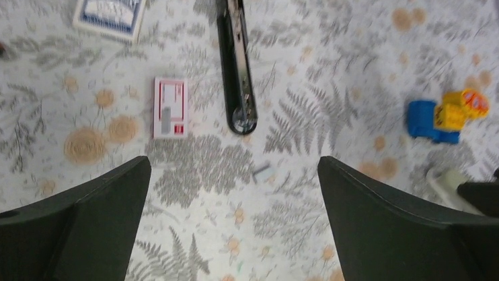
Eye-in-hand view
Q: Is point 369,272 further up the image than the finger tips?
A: No.
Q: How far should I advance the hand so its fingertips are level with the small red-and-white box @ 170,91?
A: 15.1cm ahead.
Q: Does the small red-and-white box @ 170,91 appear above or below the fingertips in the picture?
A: In the picture, the small red-and-white box @ 170,91 is above the fingertips.
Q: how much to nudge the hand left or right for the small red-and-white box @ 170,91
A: Roughly 7.6cm left for the small red-and-white box @ 170,91.
